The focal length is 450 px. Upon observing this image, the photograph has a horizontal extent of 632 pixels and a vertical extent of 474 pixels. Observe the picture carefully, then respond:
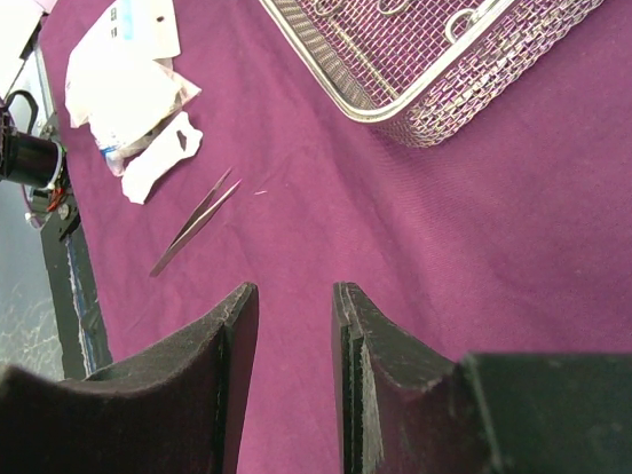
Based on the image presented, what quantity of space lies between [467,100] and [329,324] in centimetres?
15.7

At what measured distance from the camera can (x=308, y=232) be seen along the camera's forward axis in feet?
1.029

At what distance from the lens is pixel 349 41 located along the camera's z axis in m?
0.316

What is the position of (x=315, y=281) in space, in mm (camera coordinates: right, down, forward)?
(0, 30, 303)

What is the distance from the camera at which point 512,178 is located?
9.26 inches

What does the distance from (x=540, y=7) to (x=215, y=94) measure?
0.928 feet

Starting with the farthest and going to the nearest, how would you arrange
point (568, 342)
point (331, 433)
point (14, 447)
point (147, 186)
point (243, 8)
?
point (147, 186) > point (243, 8) > point (331, 433) > point (568, 342) > point (14, 447)

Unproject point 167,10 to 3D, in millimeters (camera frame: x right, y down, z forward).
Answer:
(-156, -238, 472)

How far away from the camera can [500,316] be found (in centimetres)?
22.7

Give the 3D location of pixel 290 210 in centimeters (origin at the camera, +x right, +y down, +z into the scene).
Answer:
(-1.9, -1.9, 32.7)

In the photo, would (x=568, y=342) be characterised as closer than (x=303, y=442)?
Yes

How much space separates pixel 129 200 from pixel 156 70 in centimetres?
13.2

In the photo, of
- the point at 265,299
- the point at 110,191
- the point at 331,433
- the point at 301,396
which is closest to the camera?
the point at 331,433

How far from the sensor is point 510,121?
0.241 meters

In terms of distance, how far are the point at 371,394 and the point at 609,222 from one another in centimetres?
19.0

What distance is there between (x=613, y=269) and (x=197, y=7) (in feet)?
1.404

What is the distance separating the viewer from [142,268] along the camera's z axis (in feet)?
1.406

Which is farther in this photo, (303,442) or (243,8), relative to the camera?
(243,8)

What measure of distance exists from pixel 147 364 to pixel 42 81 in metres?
0.750

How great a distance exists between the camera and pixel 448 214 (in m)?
0.253

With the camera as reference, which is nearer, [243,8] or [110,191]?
[243,8]

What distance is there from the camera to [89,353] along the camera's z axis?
0.466 m

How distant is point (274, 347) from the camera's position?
1.037 feet
